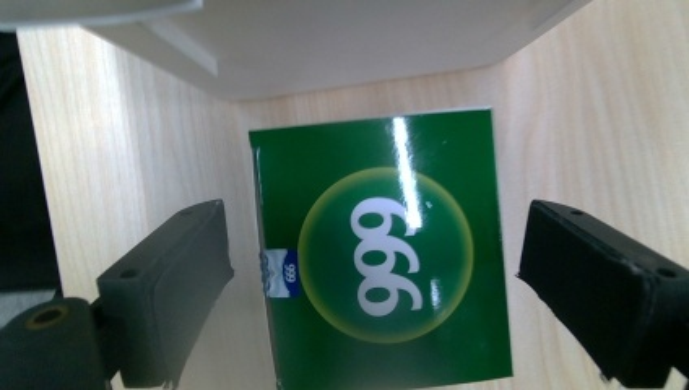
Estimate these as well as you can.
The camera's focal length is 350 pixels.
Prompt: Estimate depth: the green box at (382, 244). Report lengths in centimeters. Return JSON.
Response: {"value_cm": 10.7}

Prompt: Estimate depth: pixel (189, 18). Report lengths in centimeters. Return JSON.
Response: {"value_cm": 8.0}

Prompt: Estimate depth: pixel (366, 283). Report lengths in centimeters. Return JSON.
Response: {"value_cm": 10.8}

